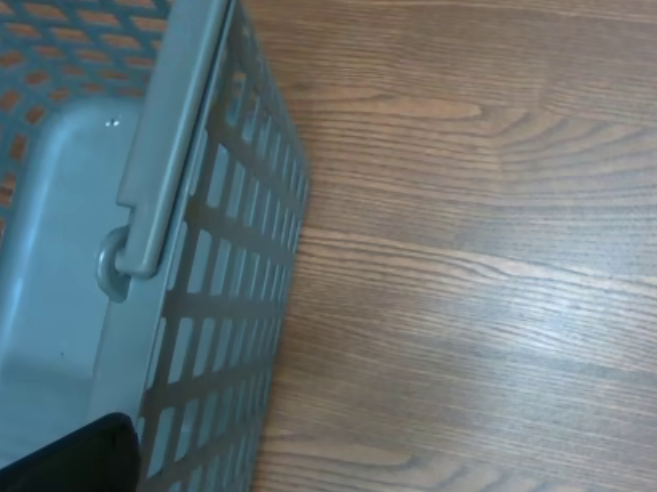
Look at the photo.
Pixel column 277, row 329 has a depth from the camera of 16 in.
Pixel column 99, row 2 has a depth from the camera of 12 in.
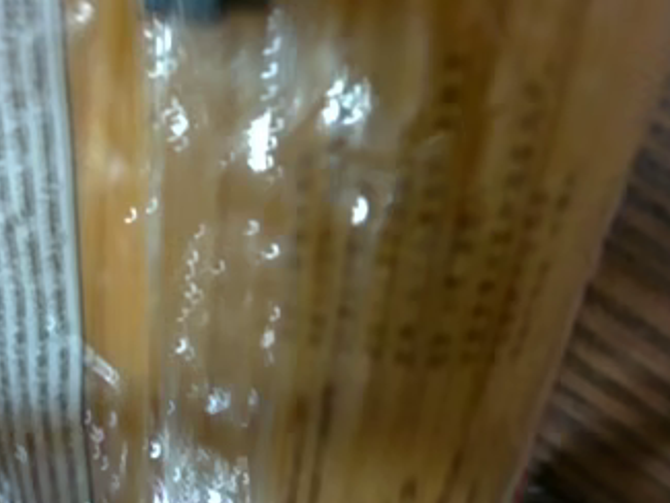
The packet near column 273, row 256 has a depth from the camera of 2 in.
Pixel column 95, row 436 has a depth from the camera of 3 in.
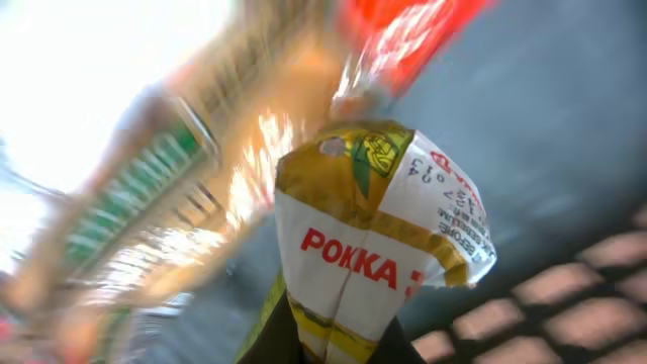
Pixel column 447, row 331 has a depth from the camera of 7 in.
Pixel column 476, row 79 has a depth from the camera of 6 in.
